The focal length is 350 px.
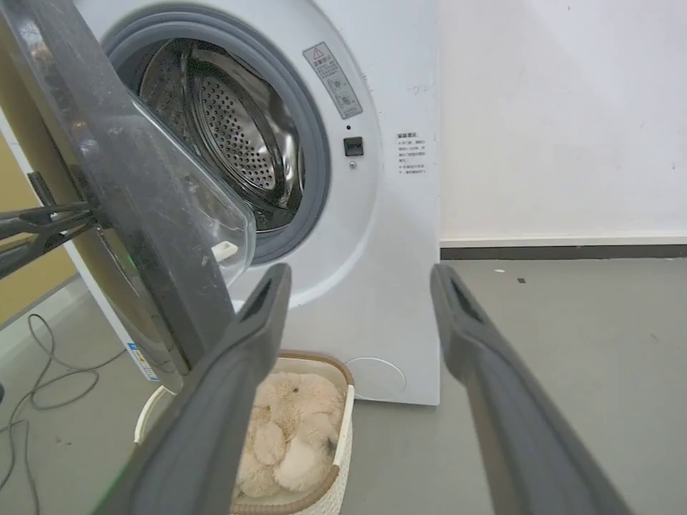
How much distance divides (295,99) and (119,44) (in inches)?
8.91

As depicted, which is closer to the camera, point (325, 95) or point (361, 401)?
point (325, 95)

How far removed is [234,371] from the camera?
3.03 inches

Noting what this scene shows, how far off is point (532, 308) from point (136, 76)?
2.902 ft

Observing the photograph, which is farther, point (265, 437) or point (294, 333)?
point (294, 333)

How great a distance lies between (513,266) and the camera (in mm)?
968

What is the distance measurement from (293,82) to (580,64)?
68.2 centimetres

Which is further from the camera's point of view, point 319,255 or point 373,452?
point 373,452

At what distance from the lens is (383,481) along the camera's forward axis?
0.544 m

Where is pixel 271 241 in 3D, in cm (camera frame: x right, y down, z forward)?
(-10.5, -2.3, 51.7)

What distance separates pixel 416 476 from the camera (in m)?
0.542

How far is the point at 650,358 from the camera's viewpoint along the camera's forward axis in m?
0.647

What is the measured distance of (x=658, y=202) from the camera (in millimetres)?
820

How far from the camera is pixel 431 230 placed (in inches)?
16.81

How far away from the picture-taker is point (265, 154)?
2.792 feet

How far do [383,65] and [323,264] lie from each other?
269mm

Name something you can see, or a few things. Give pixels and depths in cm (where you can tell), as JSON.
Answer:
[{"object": "white woven basket", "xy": [297, 428], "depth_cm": 48.8}, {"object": "dark skirting", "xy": [612, 249], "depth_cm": 89.5}, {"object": "door", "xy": [133, 193]}, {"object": "steel drum", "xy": [233, 129], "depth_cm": 84.2}, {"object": "washing machine", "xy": [383, 214], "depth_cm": 43.2}]

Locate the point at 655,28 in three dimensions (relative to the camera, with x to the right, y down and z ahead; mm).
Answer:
(628, -462, 650)
